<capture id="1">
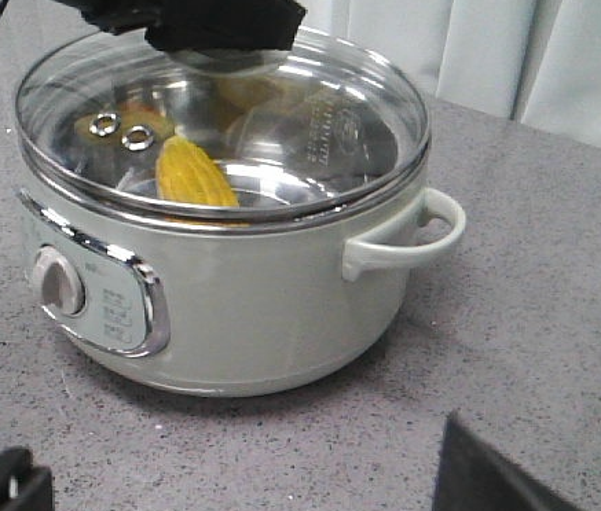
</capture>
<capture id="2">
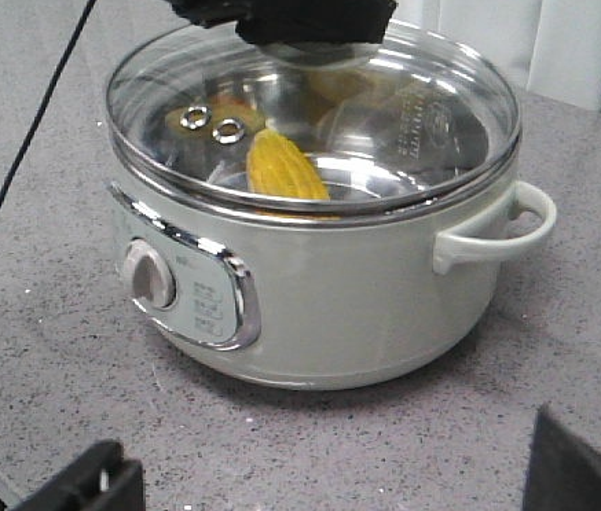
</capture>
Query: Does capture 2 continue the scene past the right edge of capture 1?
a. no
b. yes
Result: a. no
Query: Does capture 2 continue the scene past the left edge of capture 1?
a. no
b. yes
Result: b. yes
